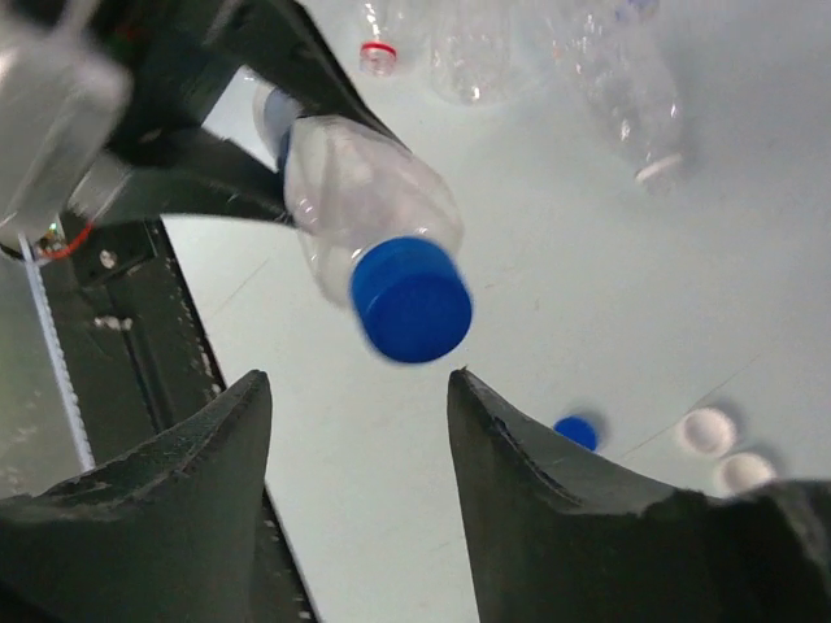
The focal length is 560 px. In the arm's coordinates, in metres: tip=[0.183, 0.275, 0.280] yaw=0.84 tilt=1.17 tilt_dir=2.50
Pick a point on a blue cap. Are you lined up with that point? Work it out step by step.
Blue cap: at (410, 297)
Spot straight below the gripper: (443, 436)
Error right in the picture ≈ 0.017 m (as if seen from straight overhead; perspective puts the point's pixel left of the landing spot)
Error up in the picture ≈ 0.018 m
Picture right, in the arm's axes = (cos(yaw), sin(yaw)) = (cos(0.84), sin(0.84)) = (0.667, 0.745)
Picture up, in the arm's axes = (-sin(yaw), cos(yaw)) = (-0.745, 0.667)
Move = error right × picture right + error up × picture up = 0.017 × (0.667, 0.745) + 0.018 × (-0.745, 0.667) = (-0.002, 0.025) m
Target = tip + move = (0.183, 0.275) + (-0.002, 0.025) = (0.181, 0.300) m
Length of the move = √((-0.002)² + 0.025²) = 0.025 m
Lined up (within 0.02 m)? 0.025 ≥ 0.02, so no
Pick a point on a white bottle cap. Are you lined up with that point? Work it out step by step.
White bottle cap: at (705, 427)
Spot straight below the gripper: (443, 436)
Error right in the picture ≈ 0.174 m
Error up in the picture ≈ 0.002 m
Picture right, in the arm's axes = (cos(yaw), sin(yaw)) = (cos(0.84), sin(0.84)) = (0.667, 0.745)
Picture up, in the arm's axes = (-sin(yaw), cos(yaw)) = (-0.745, 0.667)
Move = error right × picture right + error up × picture up = 0.174 × (0.667, 0.745) + 0.002 × (-0.745, 0.667) = (0.115, 0.131) m
Target = tip + move = (0.183, 0.275) + (0.115, 0.131) = (0.298, 0.406) m
Length of the move = √(0.115² + 0.131²) = 0.174 m
Lined up (within 0.02 m)? 0.174 ≥ 0.02, so no
